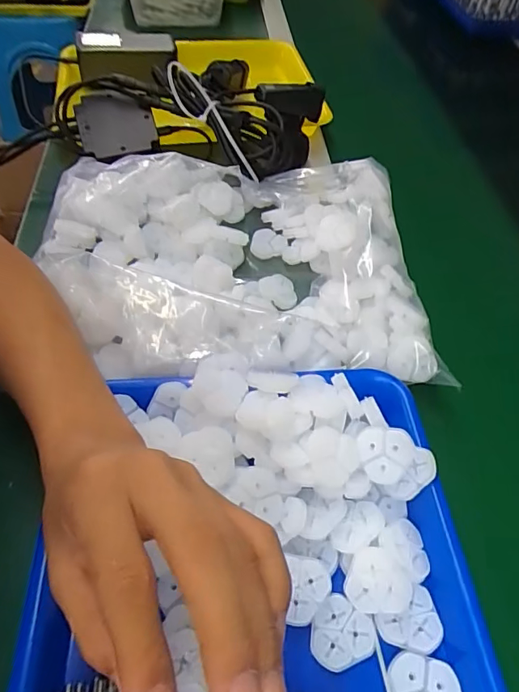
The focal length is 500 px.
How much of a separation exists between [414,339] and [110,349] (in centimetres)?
23.7

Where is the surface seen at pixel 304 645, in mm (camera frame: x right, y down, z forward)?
(25, 168, 279)

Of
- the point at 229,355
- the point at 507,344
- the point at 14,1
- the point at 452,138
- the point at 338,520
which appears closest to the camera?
the point at 338,520

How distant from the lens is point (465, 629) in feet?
0.97

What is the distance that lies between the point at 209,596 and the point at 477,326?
0.74m

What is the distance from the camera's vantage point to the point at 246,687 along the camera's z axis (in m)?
0.15

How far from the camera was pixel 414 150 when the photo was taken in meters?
1.21

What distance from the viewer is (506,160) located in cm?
105.3

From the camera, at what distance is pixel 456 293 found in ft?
2.68

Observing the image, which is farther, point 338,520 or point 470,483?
point 470,483

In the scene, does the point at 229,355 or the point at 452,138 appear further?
the point at 452,138

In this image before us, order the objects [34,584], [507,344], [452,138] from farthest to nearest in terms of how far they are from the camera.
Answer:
[452,138] → [507,344] → [34,584]

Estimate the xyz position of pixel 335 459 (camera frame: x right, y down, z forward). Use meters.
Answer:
(0.048, 0.072, 0.314)

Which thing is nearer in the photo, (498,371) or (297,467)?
(297,467)

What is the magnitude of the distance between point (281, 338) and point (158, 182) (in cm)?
21.4

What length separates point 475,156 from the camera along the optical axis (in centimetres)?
107.0

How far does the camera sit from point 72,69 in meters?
0.70

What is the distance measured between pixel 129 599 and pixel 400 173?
1322 millimetres

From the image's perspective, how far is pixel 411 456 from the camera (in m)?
0.32

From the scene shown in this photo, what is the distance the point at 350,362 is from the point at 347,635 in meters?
0.18

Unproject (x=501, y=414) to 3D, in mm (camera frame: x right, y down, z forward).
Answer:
(365, 103, 752)

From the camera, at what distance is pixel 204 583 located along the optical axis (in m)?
0.16

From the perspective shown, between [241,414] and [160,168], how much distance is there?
0.29 meters
